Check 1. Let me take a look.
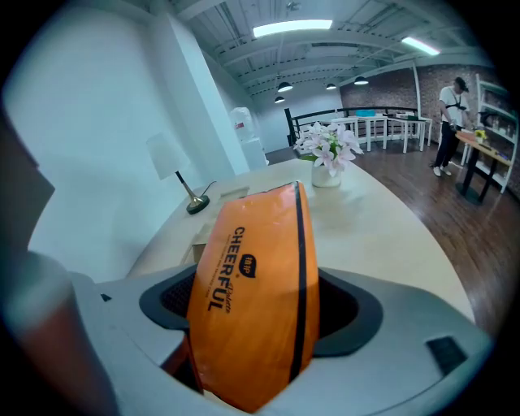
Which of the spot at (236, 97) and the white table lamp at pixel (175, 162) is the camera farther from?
The spot at (236, 97)
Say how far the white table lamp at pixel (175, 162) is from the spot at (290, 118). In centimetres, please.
Approx. 360.7 centimetres
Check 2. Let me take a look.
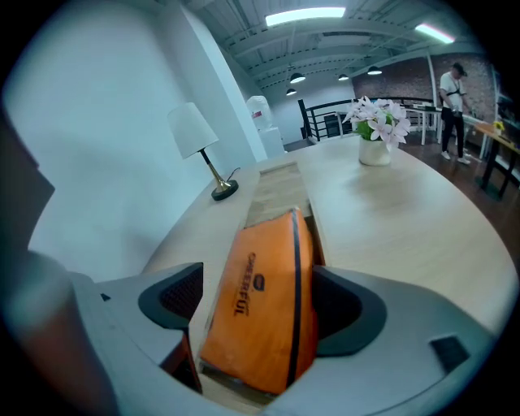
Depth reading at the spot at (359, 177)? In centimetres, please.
Approx. 27.9 centimetres
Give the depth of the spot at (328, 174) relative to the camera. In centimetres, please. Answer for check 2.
Approx. 34.4 centimetres
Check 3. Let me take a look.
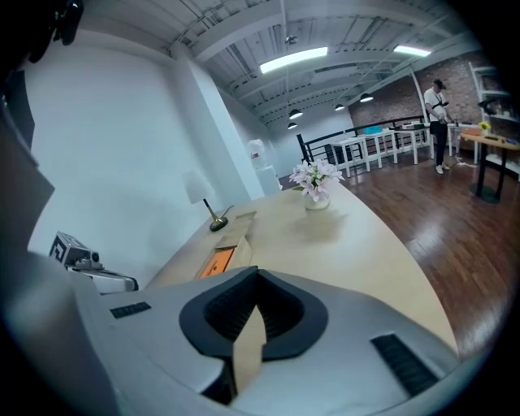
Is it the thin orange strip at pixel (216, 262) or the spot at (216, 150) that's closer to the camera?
The thin orange strip at pixel (216, 262)
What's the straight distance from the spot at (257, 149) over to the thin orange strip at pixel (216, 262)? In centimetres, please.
Approx. 171.9 centimetres
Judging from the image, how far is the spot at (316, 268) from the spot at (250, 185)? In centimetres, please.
Approx. 121.0 centimetres
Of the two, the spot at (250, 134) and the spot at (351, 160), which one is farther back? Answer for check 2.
The spot at (250, 134)
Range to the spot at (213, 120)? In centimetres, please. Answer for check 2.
Approx. 84.0 centimetres
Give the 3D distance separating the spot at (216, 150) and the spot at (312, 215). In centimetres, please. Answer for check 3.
Approx. 110.6 centimetres
